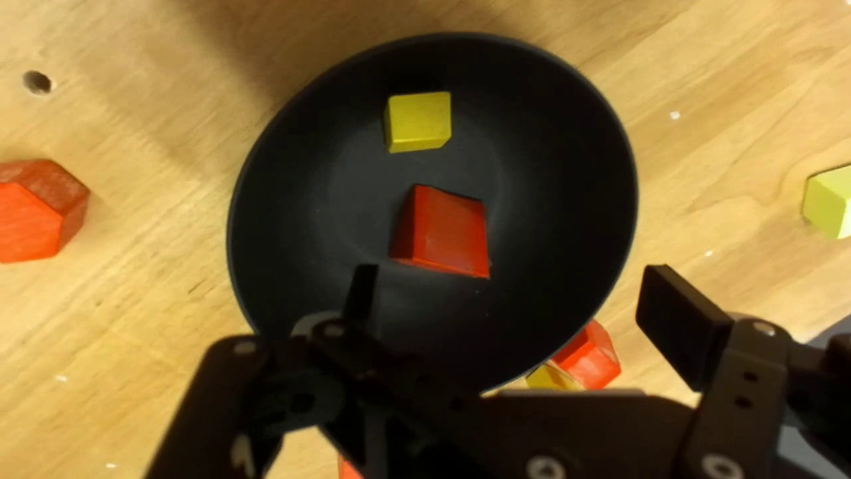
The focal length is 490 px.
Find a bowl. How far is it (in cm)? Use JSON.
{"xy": [565, 146], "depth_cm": 21.9}
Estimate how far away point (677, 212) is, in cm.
30.3
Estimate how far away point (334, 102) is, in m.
0.191
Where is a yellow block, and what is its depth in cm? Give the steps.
Pixel: (419, 122)
Edge pixels: (387, 124), (450, 119)
Size in the image = √((450 − 387)² + (124 − 119)²) = 63 px
True size ≈ 2.8 cm
Depth = focal length × true size / size in the image = 490 × 2.8 / 63 = 21.8 cm
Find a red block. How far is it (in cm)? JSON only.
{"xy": [449, 230], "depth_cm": 24.1}
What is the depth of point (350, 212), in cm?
25.1
